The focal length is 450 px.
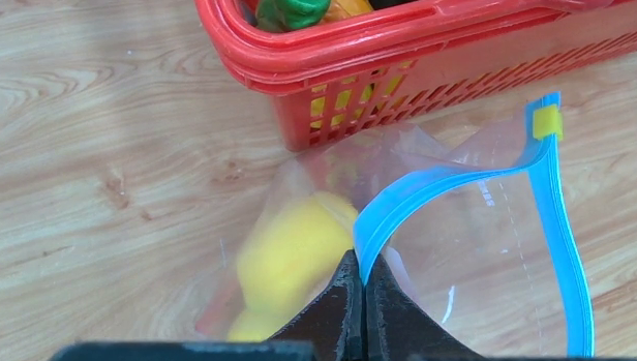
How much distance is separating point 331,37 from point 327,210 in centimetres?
14.7

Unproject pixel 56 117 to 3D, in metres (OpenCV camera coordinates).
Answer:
(-0.206, -0.049, 0.382)

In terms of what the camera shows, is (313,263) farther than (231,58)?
Yes

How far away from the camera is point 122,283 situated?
0.358 m

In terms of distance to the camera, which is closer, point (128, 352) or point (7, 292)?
point (128, 352)

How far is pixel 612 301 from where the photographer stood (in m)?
0.382

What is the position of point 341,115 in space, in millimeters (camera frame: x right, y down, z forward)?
(16, -42, 292)

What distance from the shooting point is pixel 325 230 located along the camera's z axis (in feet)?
0.897

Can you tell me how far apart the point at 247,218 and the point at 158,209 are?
70 millimetres

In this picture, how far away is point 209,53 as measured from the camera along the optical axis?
15.87 inches

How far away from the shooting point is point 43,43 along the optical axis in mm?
393

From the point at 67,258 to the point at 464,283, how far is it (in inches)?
12.63

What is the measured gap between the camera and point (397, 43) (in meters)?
0.157

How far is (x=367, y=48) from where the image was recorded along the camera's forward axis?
0.153m

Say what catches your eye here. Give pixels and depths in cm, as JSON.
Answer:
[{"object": "yellow fruit", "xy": [290, 251], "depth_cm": 27.0}]

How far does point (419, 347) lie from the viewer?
0.243 feet

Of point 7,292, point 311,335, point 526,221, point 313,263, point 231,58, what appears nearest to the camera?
point 311,335

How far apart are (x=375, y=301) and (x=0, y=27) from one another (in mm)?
424
